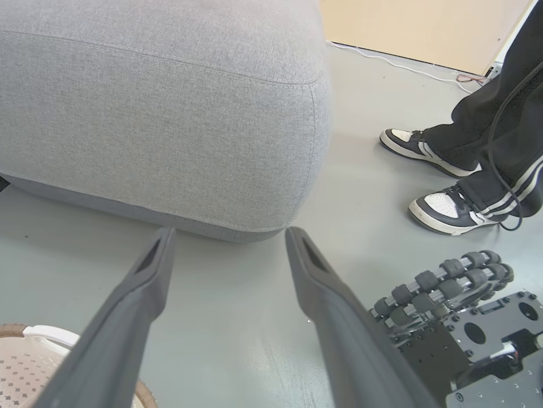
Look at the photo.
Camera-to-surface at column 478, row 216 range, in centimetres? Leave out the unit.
68.7
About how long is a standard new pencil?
A standard new pencil is about 19 centimetres long.
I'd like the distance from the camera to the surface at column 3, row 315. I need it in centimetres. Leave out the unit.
36.1
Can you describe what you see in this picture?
Past my two gripper fingers I see a grey fabric seat on a smooth grey floor, with a person's legs in dark trousers and sneakers, a metal wheel with black rollers, and part of a round basket-like object nearby.
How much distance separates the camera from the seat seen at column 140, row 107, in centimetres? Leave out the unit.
29.9
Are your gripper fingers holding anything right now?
No, there is nothing between my gripper fingers.
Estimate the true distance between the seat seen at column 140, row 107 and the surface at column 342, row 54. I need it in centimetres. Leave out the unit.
159.1
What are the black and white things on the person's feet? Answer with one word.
Sneakers
